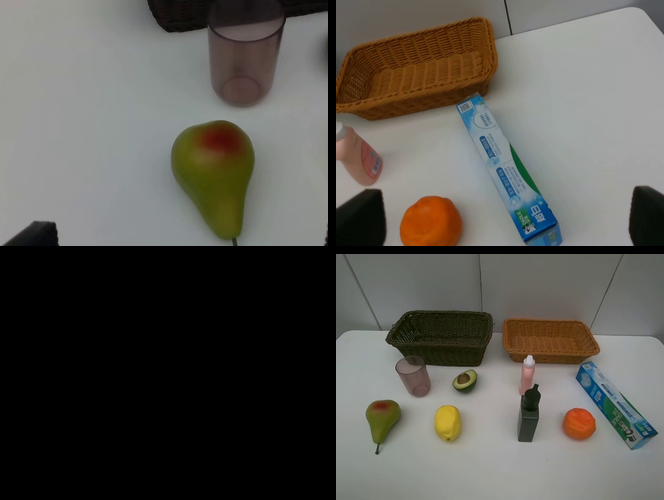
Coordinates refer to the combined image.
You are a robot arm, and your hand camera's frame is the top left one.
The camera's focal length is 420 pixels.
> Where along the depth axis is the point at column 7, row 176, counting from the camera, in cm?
40.3 cm.
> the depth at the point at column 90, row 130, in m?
0.430 m.
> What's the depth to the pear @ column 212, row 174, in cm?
33.1 cm.
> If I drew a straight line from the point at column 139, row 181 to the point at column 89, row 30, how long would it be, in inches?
8.7 in.
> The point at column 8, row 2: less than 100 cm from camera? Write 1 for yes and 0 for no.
1
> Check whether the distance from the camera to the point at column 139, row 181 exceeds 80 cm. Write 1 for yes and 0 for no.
0
